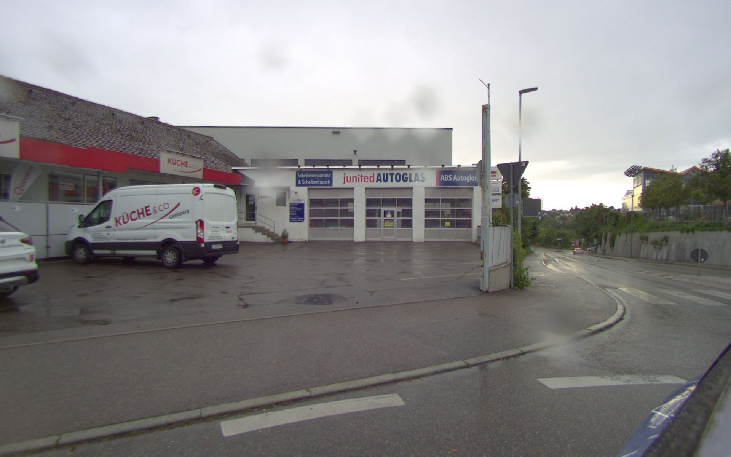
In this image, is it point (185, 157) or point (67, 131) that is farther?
point (185, 157)

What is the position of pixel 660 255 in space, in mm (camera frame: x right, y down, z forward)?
(32088, 3234, 40476)

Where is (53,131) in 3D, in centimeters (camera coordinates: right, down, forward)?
(-1248, -360, 1536)

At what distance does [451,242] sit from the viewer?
77.6 feet

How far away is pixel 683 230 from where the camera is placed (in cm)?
3521

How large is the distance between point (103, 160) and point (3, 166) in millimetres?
4439

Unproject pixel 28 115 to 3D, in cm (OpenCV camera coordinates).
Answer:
(-1348, -423, 1534)

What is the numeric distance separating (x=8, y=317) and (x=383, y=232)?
729 inches

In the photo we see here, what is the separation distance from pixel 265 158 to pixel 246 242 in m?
18.1

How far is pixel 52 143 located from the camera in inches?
549

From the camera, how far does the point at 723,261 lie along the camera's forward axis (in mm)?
28155

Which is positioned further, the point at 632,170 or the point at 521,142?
the point at 632,170

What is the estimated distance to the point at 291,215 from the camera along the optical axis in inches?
996

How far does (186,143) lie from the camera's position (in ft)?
83.0

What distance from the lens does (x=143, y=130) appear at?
73.8 feet

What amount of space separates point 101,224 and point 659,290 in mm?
16922

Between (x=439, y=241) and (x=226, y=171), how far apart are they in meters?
13.9

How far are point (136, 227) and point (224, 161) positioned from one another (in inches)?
624

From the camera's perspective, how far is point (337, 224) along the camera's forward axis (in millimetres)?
26685

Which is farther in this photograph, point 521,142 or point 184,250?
point 521,142

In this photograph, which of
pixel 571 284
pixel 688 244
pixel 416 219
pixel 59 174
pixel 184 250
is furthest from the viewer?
pixel 688 244

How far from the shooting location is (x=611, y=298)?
915cm

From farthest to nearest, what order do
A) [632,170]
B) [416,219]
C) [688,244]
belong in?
1. [632,170]
2. [688,244]
3. [416,219]
